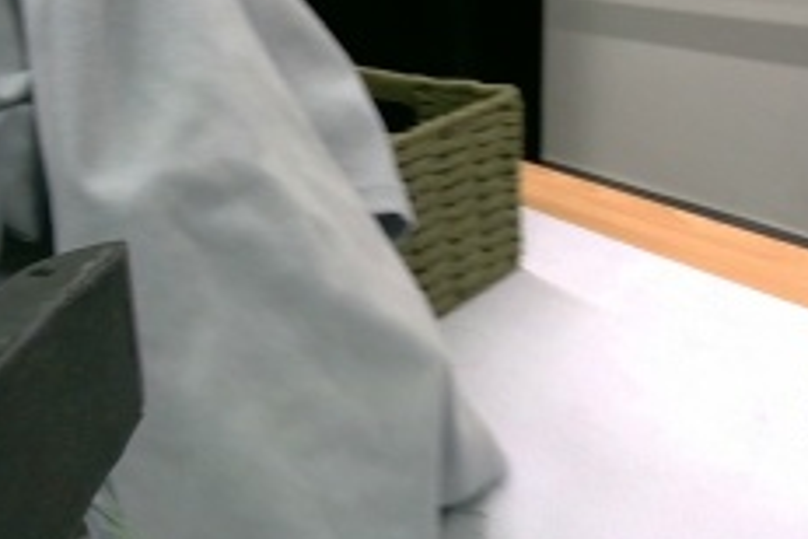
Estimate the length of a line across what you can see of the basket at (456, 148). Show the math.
Real size ≈ 13.0 cm
Edges: (440, 83), (484, 288)
Size in pixels = √((484 - 440)² + (288 - 83)²) = 210 px
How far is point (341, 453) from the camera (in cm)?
22.3
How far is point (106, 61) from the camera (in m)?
0.209
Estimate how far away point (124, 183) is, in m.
0.197
